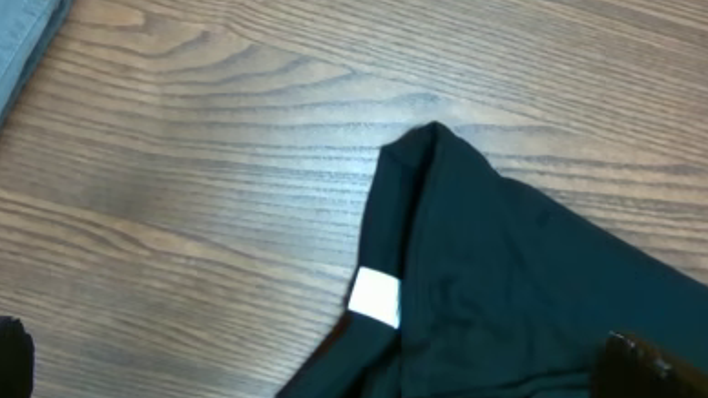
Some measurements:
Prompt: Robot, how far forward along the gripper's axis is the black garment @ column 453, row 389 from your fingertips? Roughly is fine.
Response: Roughly 18 centimeters.

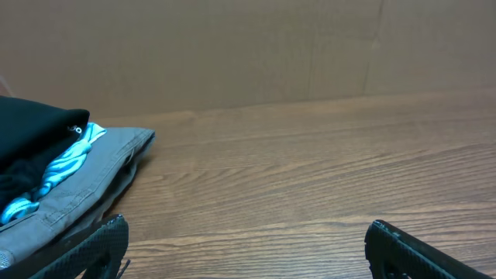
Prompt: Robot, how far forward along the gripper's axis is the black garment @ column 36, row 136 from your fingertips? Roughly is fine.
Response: Roughly 19 centimeters.

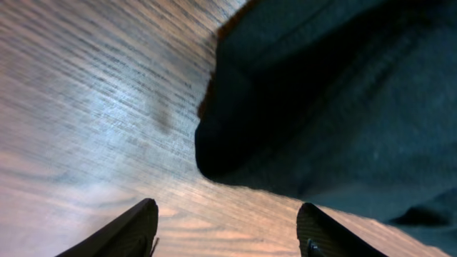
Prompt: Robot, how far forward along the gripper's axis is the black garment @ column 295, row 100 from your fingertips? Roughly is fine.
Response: Roughly 2 centimeters.

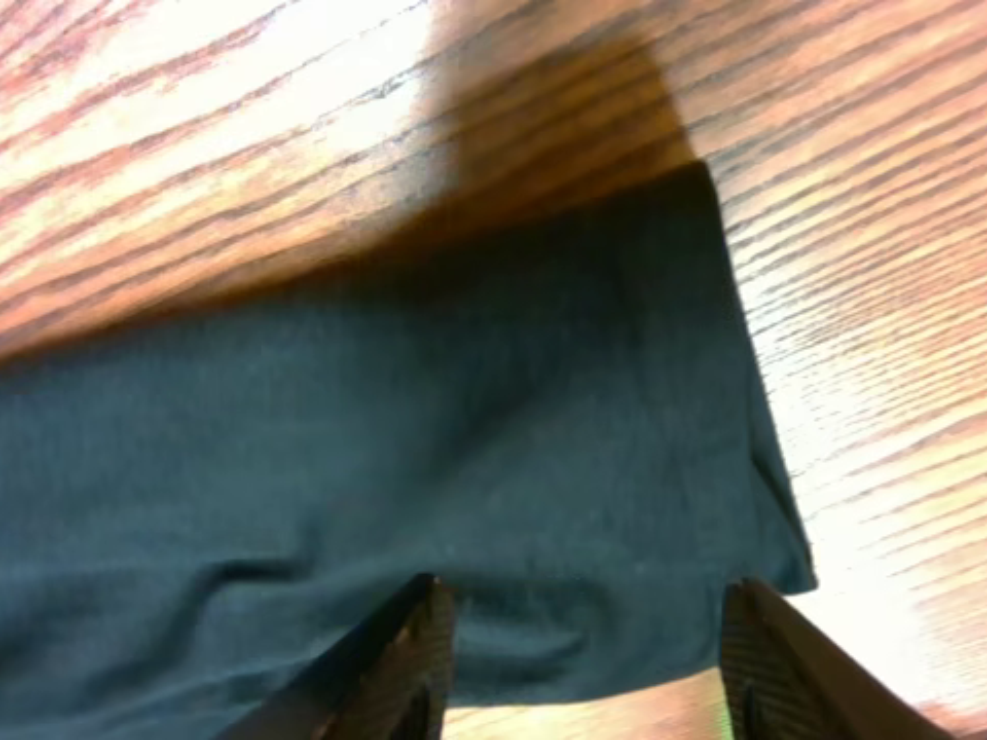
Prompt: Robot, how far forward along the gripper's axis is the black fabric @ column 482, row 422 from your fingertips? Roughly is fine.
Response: Roughly 7 centimeters.

